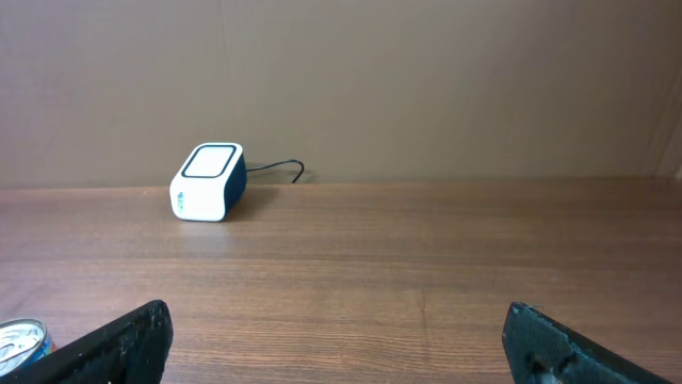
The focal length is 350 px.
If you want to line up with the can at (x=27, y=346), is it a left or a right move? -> I'm going with left.
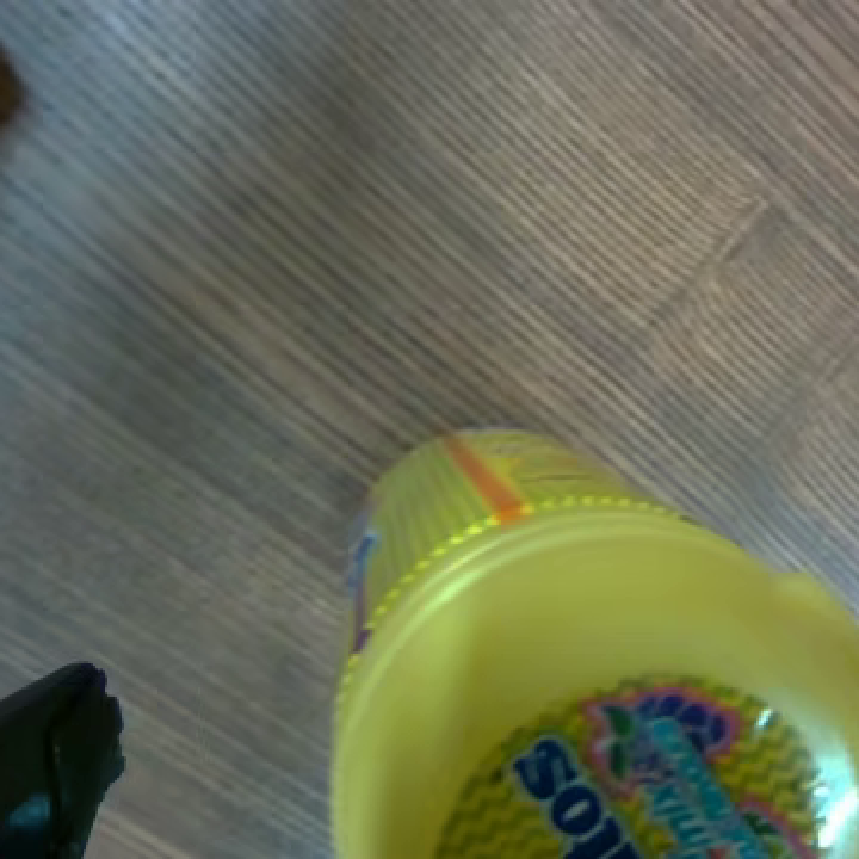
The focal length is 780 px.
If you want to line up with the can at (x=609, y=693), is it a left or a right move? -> I'm going with right.
